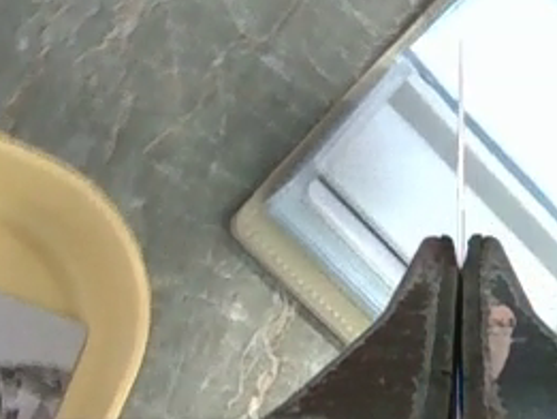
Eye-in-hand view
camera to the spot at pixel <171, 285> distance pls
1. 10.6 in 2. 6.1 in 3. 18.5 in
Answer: 1
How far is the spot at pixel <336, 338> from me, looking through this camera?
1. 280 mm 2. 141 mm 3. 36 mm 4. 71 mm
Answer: 1
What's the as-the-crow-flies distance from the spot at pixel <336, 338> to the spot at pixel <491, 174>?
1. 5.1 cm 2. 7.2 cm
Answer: 2
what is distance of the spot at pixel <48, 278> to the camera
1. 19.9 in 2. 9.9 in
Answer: 2
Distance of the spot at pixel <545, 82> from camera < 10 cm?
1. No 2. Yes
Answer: 1
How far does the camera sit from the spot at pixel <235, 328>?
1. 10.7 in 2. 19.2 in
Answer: 1
